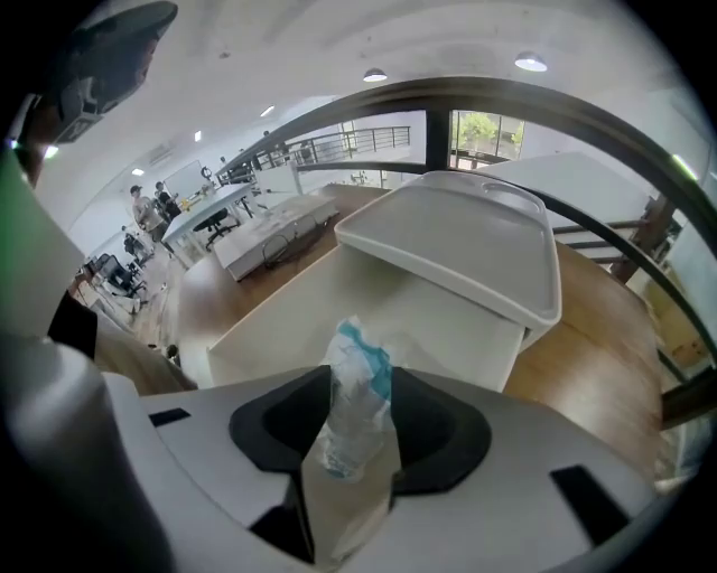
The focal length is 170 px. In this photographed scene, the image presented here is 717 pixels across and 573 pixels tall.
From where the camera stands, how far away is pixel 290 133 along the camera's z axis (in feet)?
2.03

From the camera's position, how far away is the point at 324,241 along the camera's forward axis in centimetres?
32.2

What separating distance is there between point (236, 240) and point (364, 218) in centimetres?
31.3

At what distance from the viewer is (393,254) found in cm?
13.4

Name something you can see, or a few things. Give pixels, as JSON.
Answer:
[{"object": "lid", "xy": [459, 241]}]

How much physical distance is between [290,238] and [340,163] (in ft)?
1.69

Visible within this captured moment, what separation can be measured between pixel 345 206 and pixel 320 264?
32.5 cm

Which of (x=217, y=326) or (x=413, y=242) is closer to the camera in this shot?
(x=413, y=242)

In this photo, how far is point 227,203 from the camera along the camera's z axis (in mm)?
1053

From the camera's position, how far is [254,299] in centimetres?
25.1

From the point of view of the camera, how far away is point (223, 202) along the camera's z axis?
3.350ft

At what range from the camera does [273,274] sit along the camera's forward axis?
28.1 cm

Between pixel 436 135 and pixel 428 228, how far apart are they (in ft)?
1.32

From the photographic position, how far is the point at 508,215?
0.14m

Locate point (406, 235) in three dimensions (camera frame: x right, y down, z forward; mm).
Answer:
(40, -43, 142)

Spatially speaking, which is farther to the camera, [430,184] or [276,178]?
[276,178]

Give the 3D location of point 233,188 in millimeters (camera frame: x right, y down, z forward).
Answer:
(-1146, -873, 1197)

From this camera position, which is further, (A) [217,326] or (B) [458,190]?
(A) [217,326]
